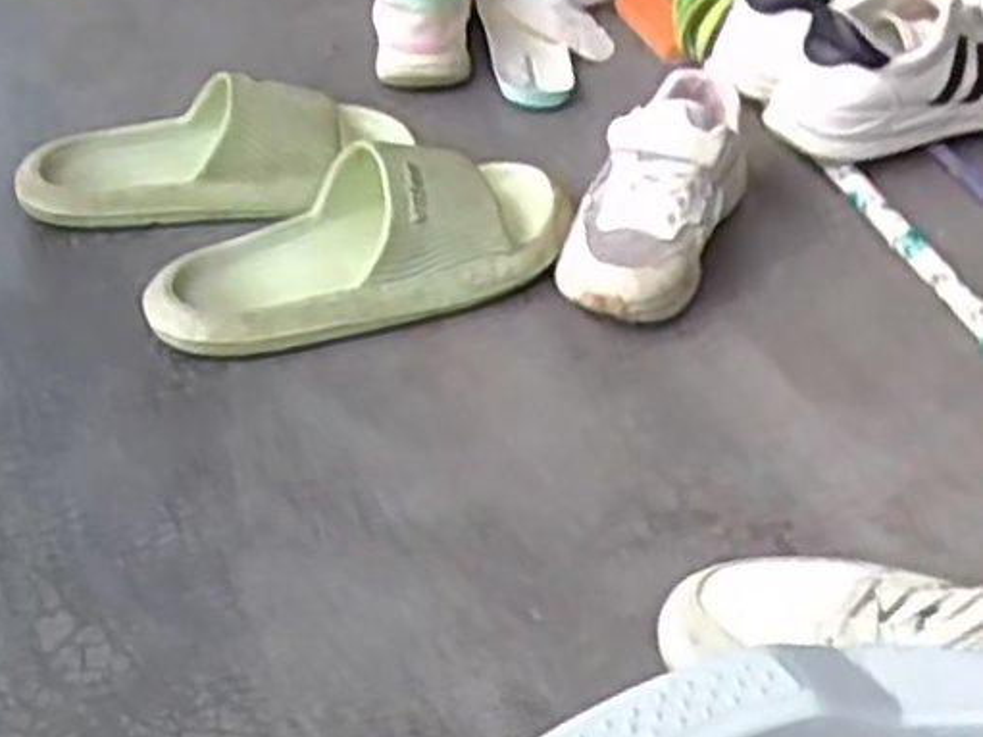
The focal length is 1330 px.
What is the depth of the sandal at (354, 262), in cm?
80.0
